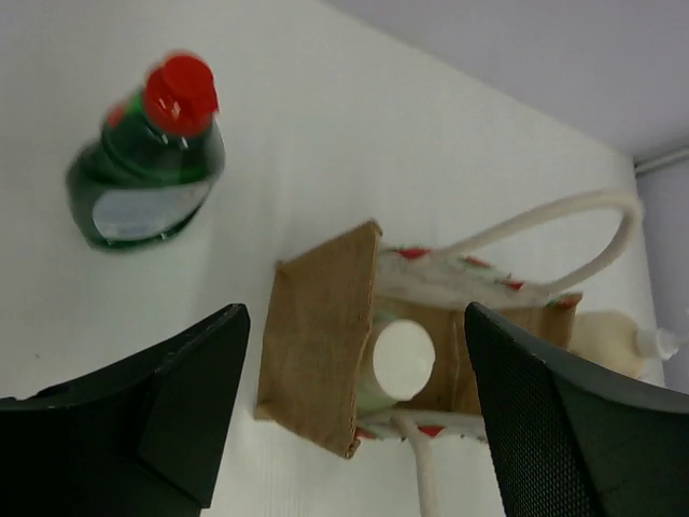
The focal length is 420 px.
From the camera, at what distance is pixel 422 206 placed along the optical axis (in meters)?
0.49

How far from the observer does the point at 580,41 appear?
20.95 inches

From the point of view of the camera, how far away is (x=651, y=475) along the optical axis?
0.06 meters

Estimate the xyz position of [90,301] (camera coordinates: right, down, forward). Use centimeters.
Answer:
(-19.3, 3.1, 31.0)

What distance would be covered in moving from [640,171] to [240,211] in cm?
78.0

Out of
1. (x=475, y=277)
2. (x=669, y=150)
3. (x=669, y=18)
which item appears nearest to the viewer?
(x=475, y=277)

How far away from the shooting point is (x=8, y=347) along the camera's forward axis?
281 millimetres

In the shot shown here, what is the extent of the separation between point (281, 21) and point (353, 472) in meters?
0.46

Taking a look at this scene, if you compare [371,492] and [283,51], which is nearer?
[371,492]

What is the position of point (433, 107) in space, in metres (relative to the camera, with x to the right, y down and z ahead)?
(0.106, -0.194, 0.536)

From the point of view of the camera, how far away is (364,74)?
48.8 centimetres

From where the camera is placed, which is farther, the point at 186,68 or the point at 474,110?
the point at 474,110

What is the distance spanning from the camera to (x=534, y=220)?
23.4 centimetres

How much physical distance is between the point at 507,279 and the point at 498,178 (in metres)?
0.29

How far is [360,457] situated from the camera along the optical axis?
39.1cm

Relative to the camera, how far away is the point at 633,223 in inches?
10.01

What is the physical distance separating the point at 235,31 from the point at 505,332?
1.380ft
